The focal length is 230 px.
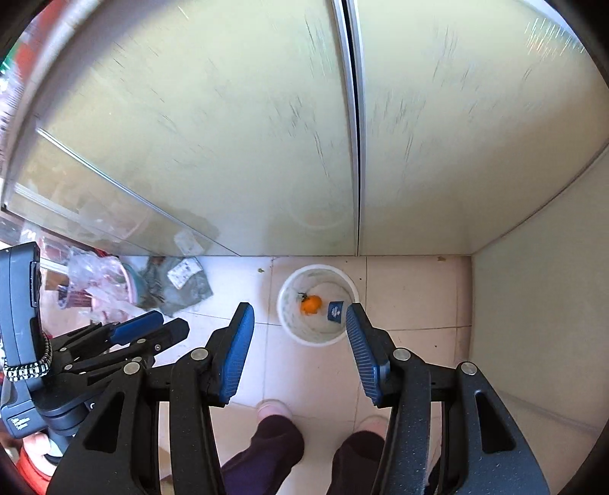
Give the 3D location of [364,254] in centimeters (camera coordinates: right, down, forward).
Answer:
(15.5, 0.6, 52.8)

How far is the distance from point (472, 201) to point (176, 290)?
828 mm

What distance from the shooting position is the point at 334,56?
0.094 m

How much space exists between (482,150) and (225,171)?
0.242 metres

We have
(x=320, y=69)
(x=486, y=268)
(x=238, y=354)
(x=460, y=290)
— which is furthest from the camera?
(x=460, y=290)

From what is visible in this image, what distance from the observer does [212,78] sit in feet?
0.354

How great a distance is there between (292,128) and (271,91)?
1.50 inches

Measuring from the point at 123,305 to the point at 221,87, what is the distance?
0.914 meters

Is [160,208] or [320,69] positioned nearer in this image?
[320,69]

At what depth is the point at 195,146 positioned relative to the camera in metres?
0.177

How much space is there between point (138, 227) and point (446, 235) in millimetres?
596

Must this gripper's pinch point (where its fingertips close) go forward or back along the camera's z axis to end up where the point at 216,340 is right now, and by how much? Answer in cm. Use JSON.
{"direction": "back", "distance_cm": 4.5}

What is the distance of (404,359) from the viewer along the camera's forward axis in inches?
2.80

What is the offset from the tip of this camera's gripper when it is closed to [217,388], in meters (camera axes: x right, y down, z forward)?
(-0.027, 0.007, -0.067)

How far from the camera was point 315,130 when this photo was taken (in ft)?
0.520

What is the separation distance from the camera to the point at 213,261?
78.6cm

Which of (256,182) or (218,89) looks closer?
(218,89)

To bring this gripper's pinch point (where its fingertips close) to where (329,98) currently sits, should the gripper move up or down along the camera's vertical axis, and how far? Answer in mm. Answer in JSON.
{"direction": "up", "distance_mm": 135}

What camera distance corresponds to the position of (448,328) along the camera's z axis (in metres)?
0.544

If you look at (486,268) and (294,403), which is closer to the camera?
(486,268)

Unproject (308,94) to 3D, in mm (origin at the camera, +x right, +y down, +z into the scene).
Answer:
(7, -99, 124)

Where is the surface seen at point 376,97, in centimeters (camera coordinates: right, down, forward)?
(5.0, -9.8, 12.0)

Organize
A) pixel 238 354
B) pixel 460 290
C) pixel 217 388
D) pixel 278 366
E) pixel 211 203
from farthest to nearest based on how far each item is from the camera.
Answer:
1. pixel 278 366
2. pixel 460 290
3. pixel 211 203
4. pixel 238 354
5. pixel 217 388

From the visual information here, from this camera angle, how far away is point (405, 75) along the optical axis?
0.097 m

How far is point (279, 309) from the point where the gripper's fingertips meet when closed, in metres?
0.399

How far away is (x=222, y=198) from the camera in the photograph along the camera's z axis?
0.280m

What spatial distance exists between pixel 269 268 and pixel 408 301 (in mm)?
429
